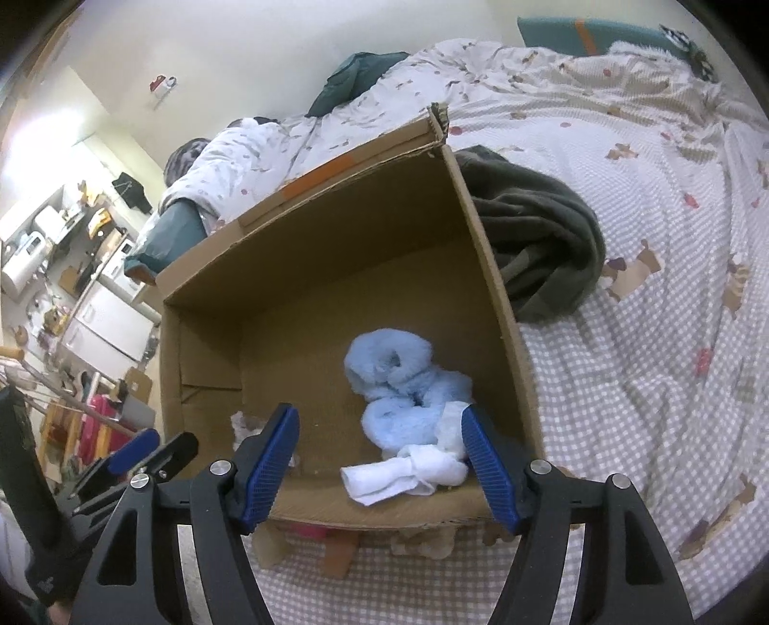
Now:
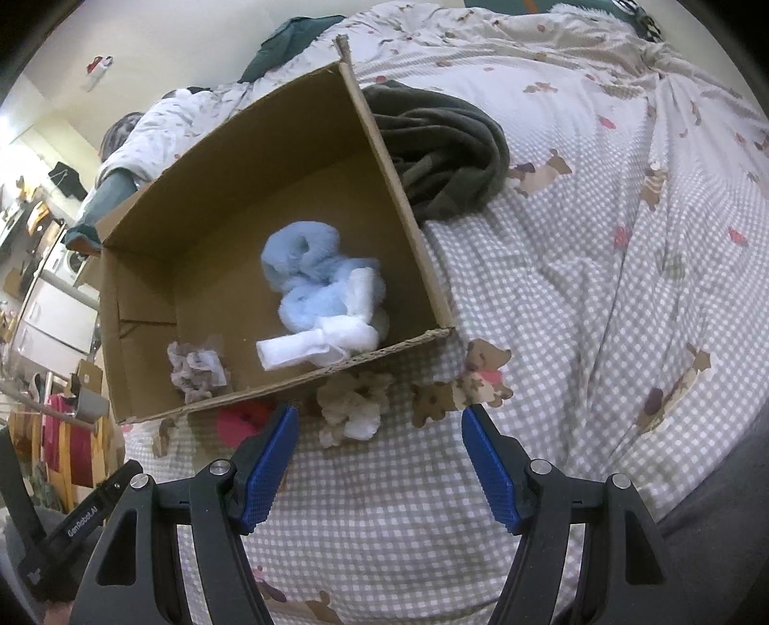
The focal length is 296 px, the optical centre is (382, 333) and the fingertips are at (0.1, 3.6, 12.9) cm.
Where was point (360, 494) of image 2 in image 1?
[422, 596]
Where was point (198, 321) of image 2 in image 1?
[266, 392]
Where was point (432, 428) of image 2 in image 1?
[501, 548]
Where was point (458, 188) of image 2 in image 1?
[555, 293]
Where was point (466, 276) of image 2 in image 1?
[553, 392]
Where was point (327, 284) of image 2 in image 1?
[416, 402]
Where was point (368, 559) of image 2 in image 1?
out of view
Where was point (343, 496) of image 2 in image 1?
[404, 593]
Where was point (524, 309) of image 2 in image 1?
[604, 435]
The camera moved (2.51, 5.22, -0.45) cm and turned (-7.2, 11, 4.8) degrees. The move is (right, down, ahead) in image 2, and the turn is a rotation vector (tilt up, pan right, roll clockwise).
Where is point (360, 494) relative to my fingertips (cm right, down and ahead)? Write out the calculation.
Match in image 1: (422, 596)
Lens distortion: too large to triangulate
Estimated depth ≈ 16.3 cm
Right of the camera ≈ -1.3 cm
Down from the camera ≈ 10.0 cm
Offset = (right, down, depth) − fingertips = (-1.3, 10.0, 16.3) − (0.1, 3.6, 12.9) = (-1.4, 6.4, 3.4) cm
Would closing now pinch that exact spot? no
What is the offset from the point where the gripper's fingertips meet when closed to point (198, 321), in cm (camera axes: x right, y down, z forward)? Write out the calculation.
Match in image 1: (266, 392)
Lens distortion: too large to triangulate
Estimated depth ≈ 26.6 cm
Right of the camera ≈ -19.1 cm
Down from the camera ≈ -1.2 cm
Offset = (right, down, depth) − fingertips = (-19.1, -1.2, 26.6) − (0.1, 3.6, 12.9) = (-19.2, -4.8, 13.7) cm
Would closing now pinch that exact spot? no
